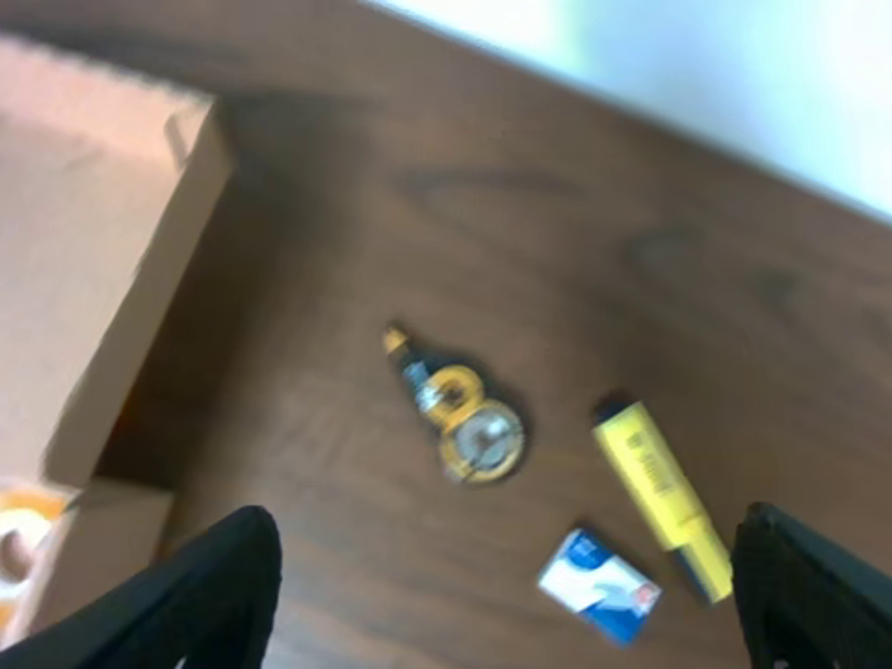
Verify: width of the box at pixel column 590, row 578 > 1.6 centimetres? Yes.
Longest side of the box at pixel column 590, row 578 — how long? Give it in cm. The object referred to as the box at pixel column 590, row 578 is roughly 5.4 centimetres long.
